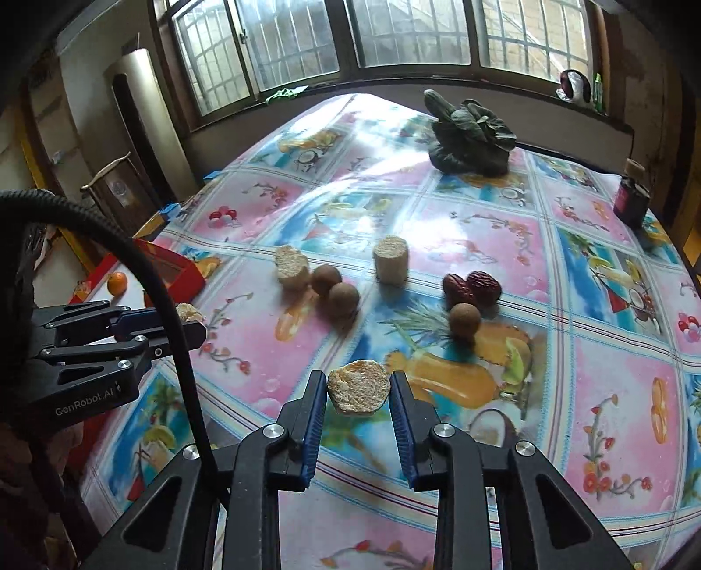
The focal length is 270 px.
A straight line from the brown fruit at pixel <485, 287> to the pale crumbly fruit chunk at pixel <359, 388> would be 12 centimeters long.
Of the brown fruit at pixel <485, 287> and the pale crumbly fruit chunk at pixel <359, 388>, the one nearer the lens is the pale crumbly fruit chunk.
In reality, the pale crumbly fruit chunk at pixel <359, 388> is 3 centimeters wide.
